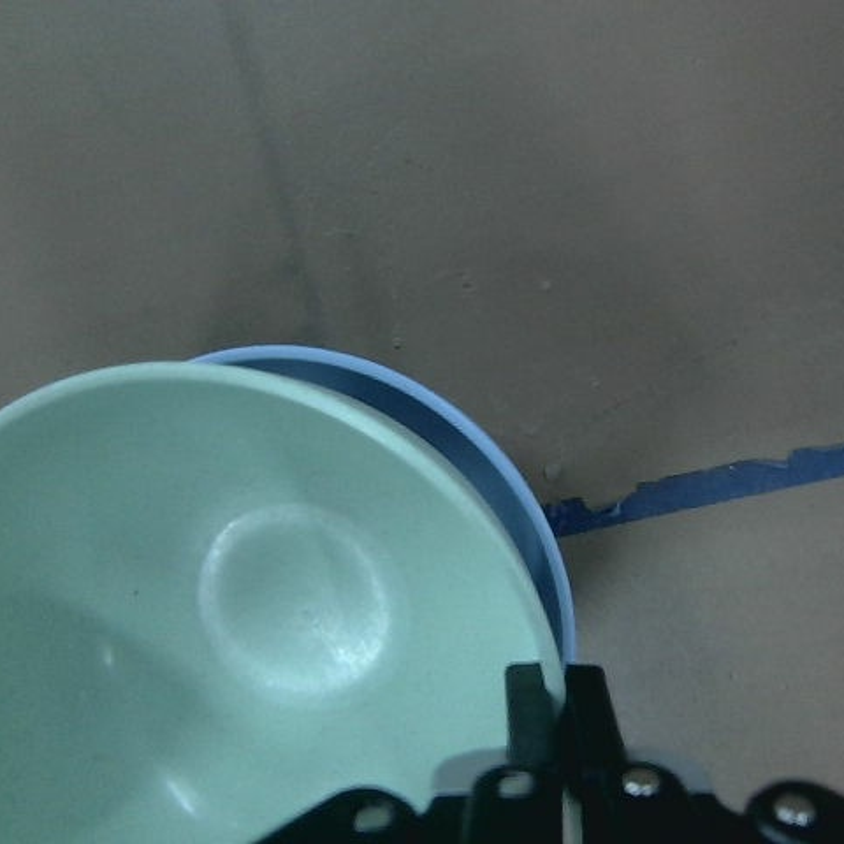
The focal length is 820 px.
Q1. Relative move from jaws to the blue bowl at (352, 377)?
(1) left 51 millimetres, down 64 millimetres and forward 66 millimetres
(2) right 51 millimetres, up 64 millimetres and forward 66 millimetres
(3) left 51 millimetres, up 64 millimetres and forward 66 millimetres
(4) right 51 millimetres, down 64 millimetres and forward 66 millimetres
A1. 3

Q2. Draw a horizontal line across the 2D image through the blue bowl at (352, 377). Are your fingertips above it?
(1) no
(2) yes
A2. 1

